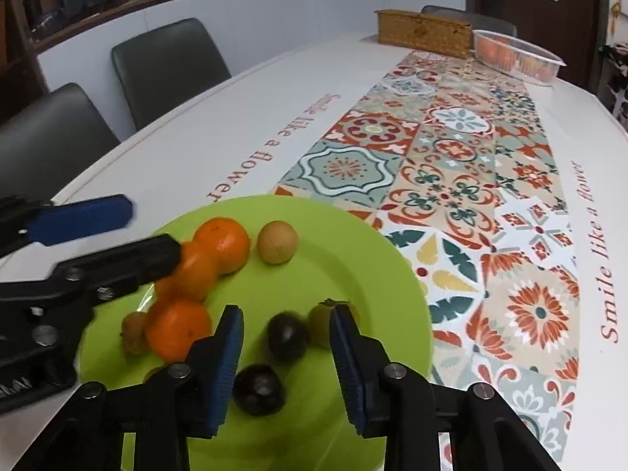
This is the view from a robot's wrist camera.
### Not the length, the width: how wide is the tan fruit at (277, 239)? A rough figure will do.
0.03 m

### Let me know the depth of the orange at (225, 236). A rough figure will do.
0.20 m

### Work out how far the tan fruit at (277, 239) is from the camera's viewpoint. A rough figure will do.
0.20 m

